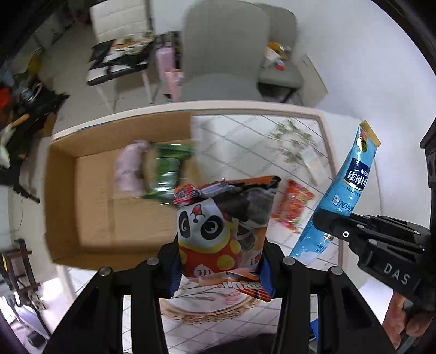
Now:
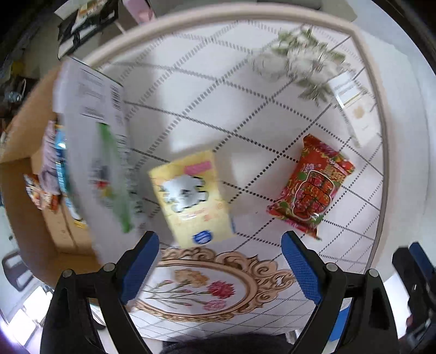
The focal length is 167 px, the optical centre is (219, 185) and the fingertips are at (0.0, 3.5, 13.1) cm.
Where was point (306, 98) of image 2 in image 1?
[288, 162]
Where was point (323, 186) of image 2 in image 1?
[297, 204]
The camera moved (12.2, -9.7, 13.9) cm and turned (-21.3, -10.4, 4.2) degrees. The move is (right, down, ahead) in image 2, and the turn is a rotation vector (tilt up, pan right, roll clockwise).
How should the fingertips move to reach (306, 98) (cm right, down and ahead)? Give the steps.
Same point in image 1: (288, 162)
Lens distortion: too large to triangulate
Estimated depth ≈ 16.9 cm
Right of the camera ≈ 11.0 cm
Down from the camera ≈ -10.9 cm
From the fingertips = (right, down, depth) − fingertips = (11.0, -10.9, 16.9) − (0.0, 3.5, 13.1) = (11.0, -14.4, 3.8) cm
Would the fingertips close on that exact spot? no
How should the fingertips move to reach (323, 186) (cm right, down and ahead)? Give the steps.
Same point in image 1: (297, 204)
Lens distortion: noticeable, but triangulation still works here
Corrected for the turn = (297, 204) rotated by (21.3, 10.4, -4.2) degrees = (341, 131)
Disparity in y = 131 − 186 = -55 px
Pixels from centre = 131 − 185 = -54 px
Depth = (focal length × move down − pixels from centre × move ahead) / disparity = (167 × (-9.7) − (-54) × 13.9) / (-55) = (-1619.9 − (-750.6)) / (-55) = -869.3 / (-55) = 15.8 cm
Right of the camera ≈ 11.4 cm
Down from the camera ≈ 0.2 cm
From the fingertips = (right, down, depth) − fingertips = (11.4, 0.2, 15.8) − (0.0, 3.5, 13.1) = (11.4, -3.3, 2.7) cm
Would the fingertips close on that exact spot? no
